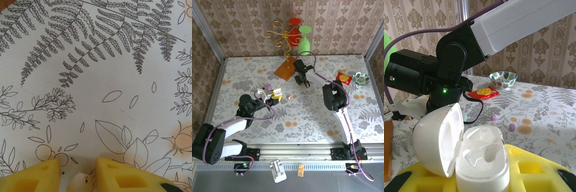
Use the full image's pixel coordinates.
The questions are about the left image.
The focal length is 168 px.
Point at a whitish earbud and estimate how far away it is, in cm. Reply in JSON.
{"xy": [79, 190], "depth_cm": 9.5}
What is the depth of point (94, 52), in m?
0.10
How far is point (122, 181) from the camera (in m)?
0.07
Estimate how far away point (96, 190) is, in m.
0.10
